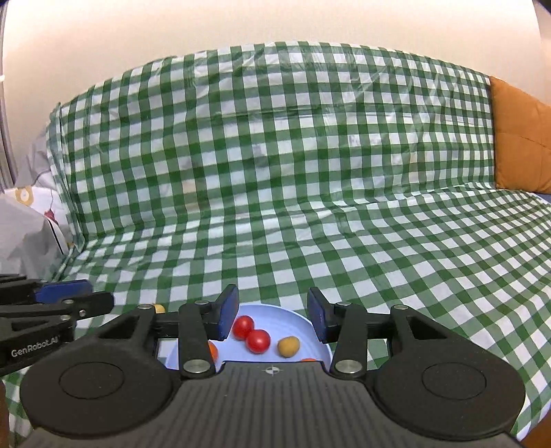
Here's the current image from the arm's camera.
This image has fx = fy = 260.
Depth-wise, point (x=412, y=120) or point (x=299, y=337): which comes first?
Point (x=299, y=337)
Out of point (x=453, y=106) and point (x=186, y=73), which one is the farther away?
Point (x=453, y=106)
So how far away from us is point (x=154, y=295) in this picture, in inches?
16.3in
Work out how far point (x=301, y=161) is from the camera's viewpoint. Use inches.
24.4in
